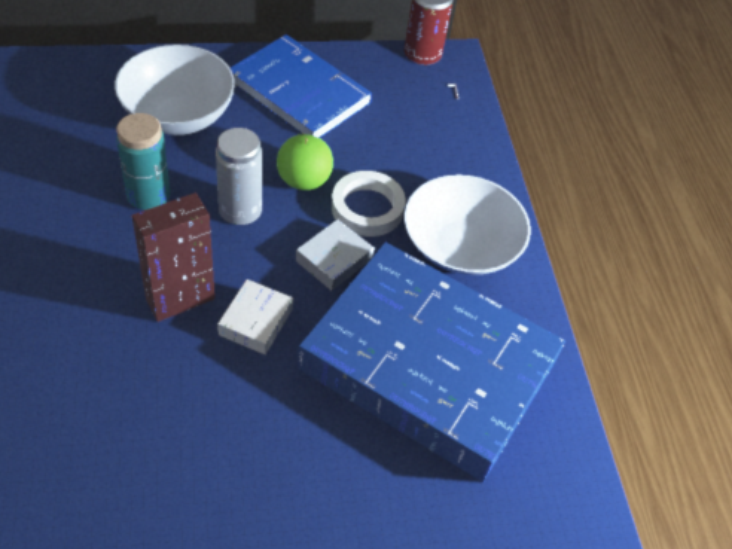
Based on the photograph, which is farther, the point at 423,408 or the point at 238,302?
the point at 238,302

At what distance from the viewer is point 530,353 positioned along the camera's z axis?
1.130m

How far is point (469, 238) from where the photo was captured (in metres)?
1.300

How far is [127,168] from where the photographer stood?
1213mm

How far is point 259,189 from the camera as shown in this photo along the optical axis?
4.075 ft

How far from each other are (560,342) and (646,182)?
5.632 feet

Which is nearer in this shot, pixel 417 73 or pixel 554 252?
pixel 417 73

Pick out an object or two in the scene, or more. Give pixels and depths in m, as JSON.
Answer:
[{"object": "box", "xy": [334, 255], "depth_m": 1.230}, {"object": "jar", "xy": [238, 176], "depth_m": 1.192}]

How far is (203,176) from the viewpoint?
1.329 metres

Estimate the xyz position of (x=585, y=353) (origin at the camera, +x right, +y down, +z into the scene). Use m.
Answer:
(0.562, 0.202, 2.320)

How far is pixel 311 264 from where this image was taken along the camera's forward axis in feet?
4.010

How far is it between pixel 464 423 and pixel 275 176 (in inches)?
19.52

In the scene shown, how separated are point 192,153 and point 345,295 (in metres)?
0.373

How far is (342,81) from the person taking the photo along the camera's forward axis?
145.3cm

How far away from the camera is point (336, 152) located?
138.5cm

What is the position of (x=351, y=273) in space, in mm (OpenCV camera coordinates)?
(-20, -2, 1239)

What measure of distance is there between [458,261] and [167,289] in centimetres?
41.0
